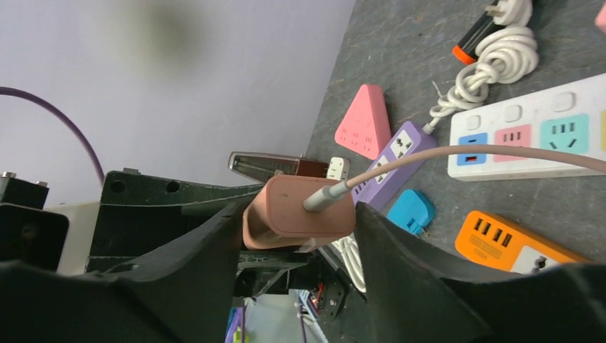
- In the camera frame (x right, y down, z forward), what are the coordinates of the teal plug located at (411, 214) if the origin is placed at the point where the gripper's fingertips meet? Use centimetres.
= [14.8, 3.9, 26.3]
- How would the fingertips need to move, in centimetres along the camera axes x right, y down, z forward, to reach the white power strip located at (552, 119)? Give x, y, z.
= [22.3, -6.4, 12.1]
